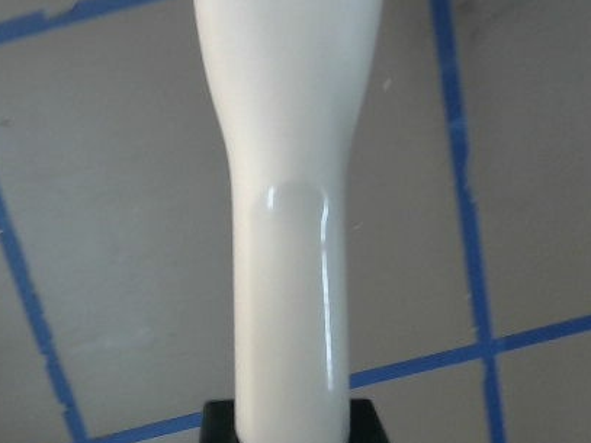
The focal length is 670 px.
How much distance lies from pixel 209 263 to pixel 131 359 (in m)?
0.074

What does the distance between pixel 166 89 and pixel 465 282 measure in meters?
0.198

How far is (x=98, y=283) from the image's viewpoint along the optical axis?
36.5cm

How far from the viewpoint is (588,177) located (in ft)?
1.245

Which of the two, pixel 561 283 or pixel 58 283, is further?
pixel 561 283

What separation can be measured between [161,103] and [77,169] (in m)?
0.056

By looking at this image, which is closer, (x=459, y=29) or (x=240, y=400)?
(x=240, y=400)

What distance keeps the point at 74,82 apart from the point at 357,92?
0.228m

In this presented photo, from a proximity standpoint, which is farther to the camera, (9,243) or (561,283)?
(561,283)

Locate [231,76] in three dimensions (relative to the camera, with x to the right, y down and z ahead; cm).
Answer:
(-1.3, -2.9, 13.4)

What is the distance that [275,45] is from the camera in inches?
5.11

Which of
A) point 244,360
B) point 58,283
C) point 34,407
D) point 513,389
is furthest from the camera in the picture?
point 513,389

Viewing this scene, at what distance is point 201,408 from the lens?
40.6 centimetres

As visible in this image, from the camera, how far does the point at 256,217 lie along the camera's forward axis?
0.443ft

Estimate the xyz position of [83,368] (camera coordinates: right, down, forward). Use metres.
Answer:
(-0.122, 0.084, 0.381)

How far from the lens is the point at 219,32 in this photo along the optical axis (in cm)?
13.3

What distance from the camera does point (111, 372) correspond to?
0.384 m

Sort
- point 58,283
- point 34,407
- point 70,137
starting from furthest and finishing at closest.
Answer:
point 34,407 > point 58,283 > point 70,137

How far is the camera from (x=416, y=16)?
0.338m

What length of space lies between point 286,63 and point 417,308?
28.5 centimetres

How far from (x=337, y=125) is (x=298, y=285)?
0.108 feet

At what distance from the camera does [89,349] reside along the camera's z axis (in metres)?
0.378

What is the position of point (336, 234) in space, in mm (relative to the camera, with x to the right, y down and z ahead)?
(8, 3, 138)
